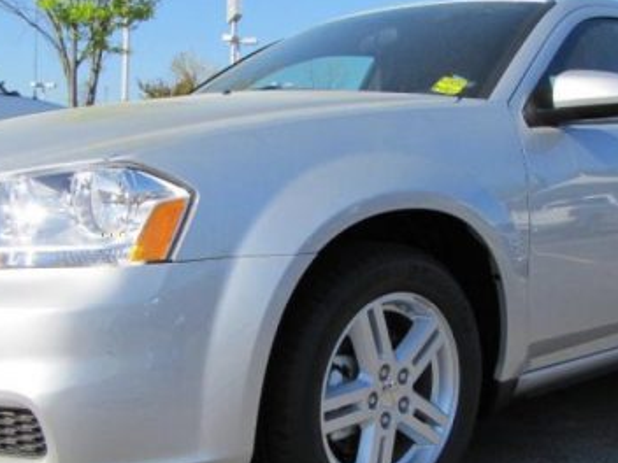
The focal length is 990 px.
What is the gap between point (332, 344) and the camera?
2.38 metres

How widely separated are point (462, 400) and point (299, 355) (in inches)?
25.3

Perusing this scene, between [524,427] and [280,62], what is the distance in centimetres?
165

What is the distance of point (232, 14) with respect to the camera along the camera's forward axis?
14901 mm

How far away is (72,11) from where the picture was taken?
15168mm

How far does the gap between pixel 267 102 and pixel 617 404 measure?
6.66 ft

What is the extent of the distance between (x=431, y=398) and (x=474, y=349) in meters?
0.18

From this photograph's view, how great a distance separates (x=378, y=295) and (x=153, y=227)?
650 mm

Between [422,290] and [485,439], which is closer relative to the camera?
[422,290]

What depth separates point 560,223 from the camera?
297 centimetres

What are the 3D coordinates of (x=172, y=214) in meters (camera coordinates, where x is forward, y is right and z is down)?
(2.17, -0.30, -0.04)

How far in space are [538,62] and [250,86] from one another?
1057mm

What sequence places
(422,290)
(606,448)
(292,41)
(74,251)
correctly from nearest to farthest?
(74,251) → (422,290) → (606,448) → (292,41)

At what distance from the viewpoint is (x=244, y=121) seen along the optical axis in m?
2.48

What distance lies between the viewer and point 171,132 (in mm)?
2384

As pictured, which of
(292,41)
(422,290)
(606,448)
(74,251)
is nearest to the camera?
(74,251)

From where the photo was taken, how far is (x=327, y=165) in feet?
7.99

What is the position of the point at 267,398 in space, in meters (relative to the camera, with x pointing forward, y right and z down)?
(2.32, -0.10, 0.40)

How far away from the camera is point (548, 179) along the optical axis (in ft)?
9.70

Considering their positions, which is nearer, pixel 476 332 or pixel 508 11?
pixel 476 332

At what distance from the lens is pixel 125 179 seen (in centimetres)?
220

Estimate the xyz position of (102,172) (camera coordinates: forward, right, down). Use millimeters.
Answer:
(2208, -457, -129)

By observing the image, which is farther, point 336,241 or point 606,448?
point 606,448
